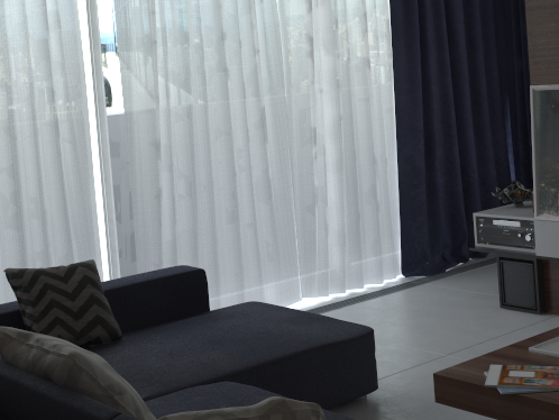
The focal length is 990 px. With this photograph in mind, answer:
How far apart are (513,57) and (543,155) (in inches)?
74.1

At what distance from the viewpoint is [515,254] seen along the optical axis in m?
5.47

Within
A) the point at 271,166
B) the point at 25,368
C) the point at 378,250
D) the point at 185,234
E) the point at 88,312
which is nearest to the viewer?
the point at 25,368

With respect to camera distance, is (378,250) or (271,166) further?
(378,250)

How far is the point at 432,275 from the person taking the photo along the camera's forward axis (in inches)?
256

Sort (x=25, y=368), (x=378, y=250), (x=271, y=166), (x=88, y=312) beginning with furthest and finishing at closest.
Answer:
1. (x=378, y=250)
2. (x=271, y=166)
3. (x=88, y=312)
4. (x=25, y=368)

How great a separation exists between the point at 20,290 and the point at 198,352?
2.54 ft

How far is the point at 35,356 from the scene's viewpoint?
2.79 metres

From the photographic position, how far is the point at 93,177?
16.4 feet

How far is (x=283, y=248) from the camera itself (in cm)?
582

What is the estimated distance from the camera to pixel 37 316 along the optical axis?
397 cm

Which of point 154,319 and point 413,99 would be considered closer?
point 154,319

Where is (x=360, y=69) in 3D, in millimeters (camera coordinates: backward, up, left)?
(-6133, 870, -501)

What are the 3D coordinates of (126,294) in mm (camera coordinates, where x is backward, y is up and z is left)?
(-4401, -374, 679)

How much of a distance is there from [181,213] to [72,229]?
65 centimetres

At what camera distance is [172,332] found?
4233mm

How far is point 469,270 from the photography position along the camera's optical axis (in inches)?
260

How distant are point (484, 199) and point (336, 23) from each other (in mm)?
1839

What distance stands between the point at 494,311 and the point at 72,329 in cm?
252

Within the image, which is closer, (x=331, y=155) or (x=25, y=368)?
(x=25, y=368)

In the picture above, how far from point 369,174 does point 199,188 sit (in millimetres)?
1294

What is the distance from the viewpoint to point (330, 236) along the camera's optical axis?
240 inches

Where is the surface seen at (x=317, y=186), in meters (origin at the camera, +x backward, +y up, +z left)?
(-5.89, 0.14, -0.22)
